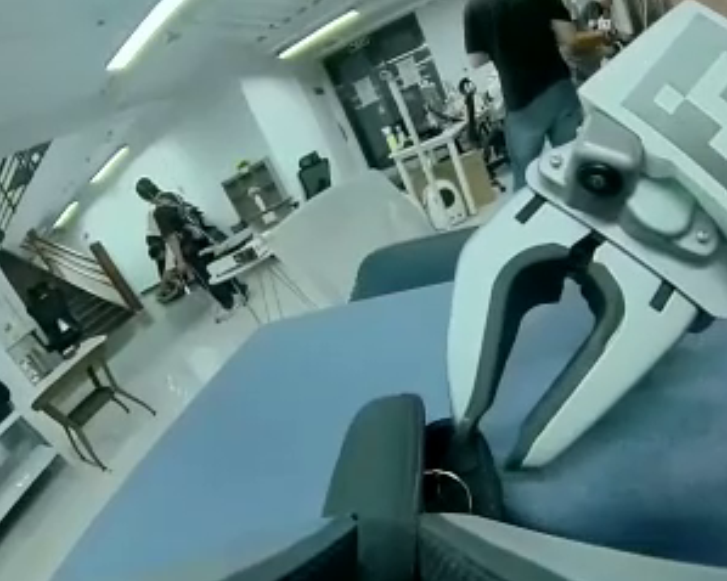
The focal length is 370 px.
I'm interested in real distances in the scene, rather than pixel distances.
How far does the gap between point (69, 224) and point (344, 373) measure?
20.826 ft

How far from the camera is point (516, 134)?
1841 mm

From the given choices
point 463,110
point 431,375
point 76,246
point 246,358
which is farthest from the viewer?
point 76,246

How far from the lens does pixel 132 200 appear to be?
4.88 metres

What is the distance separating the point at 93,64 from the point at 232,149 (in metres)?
2.04

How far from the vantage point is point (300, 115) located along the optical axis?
16.622 feet

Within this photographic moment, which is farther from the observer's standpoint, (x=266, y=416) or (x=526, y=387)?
(x=266, y=416)

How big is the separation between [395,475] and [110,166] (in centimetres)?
623.5

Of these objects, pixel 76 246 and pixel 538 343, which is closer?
pixel 538 343

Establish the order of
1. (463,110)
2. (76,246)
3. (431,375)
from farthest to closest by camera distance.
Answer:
1. (76,246)
2. (463,110)
3. (431,375)

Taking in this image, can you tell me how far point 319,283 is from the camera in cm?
70.5

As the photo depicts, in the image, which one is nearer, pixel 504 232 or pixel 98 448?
pixel 504 232

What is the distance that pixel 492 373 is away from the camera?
14.4 centimetres

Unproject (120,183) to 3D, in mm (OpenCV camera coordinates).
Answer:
(-3529, -1627, 4851)

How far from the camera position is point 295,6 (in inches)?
150.92

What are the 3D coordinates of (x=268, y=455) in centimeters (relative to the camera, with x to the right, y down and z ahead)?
(-8.4, 14.1, 29.2)

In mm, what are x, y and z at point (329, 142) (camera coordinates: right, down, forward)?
(-511, -2206, 5348)

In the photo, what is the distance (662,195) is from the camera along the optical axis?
0.383 feet

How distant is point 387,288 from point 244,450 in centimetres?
28.6

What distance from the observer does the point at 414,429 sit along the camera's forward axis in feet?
0.43

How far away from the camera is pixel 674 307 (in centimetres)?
11.7

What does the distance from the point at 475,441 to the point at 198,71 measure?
5567 millimetres

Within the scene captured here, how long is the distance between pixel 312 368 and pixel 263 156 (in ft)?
15.72
